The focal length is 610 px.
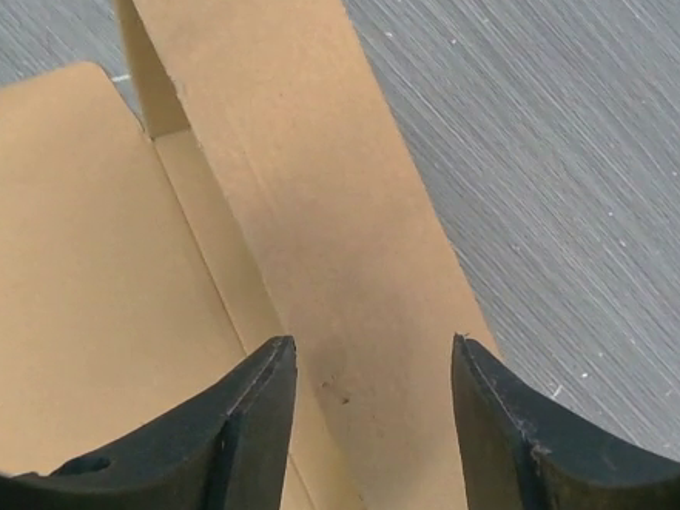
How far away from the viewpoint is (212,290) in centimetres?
35.3

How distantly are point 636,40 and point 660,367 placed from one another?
22.3 centimetres

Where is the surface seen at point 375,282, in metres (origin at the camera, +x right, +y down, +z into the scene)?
(0.011, 0.008, 0.179)

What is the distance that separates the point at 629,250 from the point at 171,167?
295 millimetres

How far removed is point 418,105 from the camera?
38.0 centimetres

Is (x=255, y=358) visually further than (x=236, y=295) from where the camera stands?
No

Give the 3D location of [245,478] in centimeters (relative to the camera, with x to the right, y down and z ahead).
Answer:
(-1.5, 3.6, 9.7)

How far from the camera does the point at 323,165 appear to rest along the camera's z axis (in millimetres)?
179

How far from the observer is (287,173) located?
17.5cm

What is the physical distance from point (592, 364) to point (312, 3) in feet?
0.98

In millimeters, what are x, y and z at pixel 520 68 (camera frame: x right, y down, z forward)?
(118, -122, 392)

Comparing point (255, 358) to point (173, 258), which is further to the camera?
point (173, 258)

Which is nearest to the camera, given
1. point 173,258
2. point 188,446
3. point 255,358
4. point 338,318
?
point 188,446

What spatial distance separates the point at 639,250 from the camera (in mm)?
392

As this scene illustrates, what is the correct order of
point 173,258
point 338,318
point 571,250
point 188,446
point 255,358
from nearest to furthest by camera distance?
point 188,446 < point 255,358 < point 338,318 < point 173,258 < point 571,250

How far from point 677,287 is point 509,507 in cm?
37.3

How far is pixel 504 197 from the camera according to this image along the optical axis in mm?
382

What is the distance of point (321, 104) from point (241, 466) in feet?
0.39

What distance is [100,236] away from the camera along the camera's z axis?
0.35 meters

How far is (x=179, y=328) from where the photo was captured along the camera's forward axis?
0.35 m

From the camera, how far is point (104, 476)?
0.07 metres

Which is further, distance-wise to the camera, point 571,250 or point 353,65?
point 571,250

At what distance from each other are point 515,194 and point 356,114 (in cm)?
22.6
